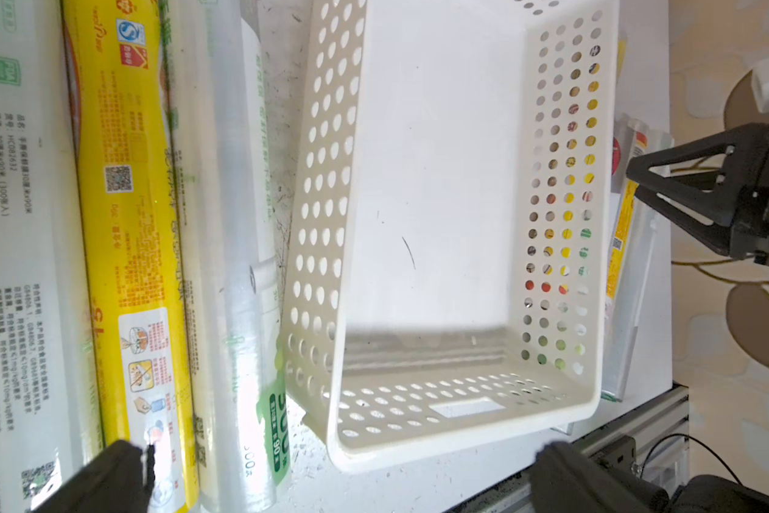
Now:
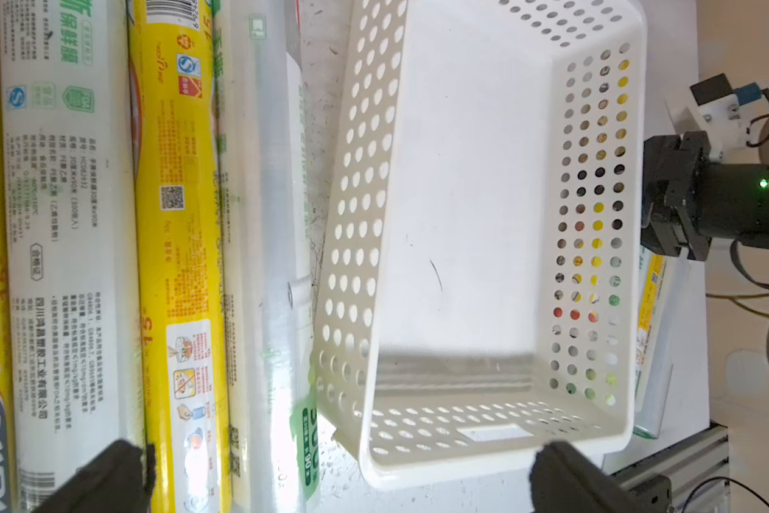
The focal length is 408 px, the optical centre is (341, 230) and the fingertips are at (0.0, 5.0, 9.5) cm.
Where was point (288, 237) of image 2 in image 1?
[249, 218]
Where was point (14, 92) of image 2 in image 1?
out of view
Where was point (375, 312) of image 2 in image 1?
[341, 293]
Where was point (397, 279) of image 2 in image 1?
[365, 258]
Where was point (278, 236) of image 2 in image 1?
[238, 217]
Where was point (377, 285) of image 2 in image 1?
[343, 266]
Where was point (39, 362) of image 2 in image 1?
out of view
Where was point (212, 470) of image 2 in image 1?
[176, 461]
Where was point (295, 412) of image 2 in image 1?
[262, 398]
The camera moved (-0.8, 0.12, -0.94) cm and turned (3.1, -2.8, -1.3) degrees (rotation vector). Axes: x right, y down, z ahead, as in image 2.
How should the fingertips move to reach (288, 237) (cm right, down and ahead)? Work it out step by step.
Match in image 1: (249, 218)
Lens distortion: small
Corrected for the turn = (249, 218) rotated by (-3.1, 2.8, 1.3) degrees = (270, 238)
Shift in x = 270 - 288 = -18 px
Pixels from centre = 270 - 341 = -71 px
Depth = (focal length * move right - pixels from centre * move ahead) / shift = (408 * (-0.8) - (-71) * (-0.94)) / (-18) = (-326.4 - 66.74) / (-18) = -393.14 / (-18) = 21.8 cm
Right of the camera = (x - centre x) * depth / focal length = (288 - 341) * 21.8 / 408 = -2.8 cm
Down from the camera = (y - centre y) * depth / focal length = (237 - 230) * 21.8 / 408 = 0.4 cm
From the fingertips = (right, down, depth) - fingertips = (-2.8, 0.4, 21.8) - (0.0, 5.0, 9.5) = (-2.8, -4.6, 12.3) cm
Between the fingers? no
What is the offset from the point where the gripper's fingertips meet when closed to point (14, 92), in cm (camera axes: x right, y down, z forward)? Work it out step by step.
Match in image 1: out of view, so can't triangulate
Depth by eye: about 16.1 cm
Right of the camera: about -12.9 cm
Down from the camera: about -5.1 cm
From the fingertips = (right, down, depth) - fingertips = (-12.9, -5.1, 16.1) - (0.0, 5.0, 9.5) = (-12.9, -10.1, 6.6) cm
Between the fingers? no
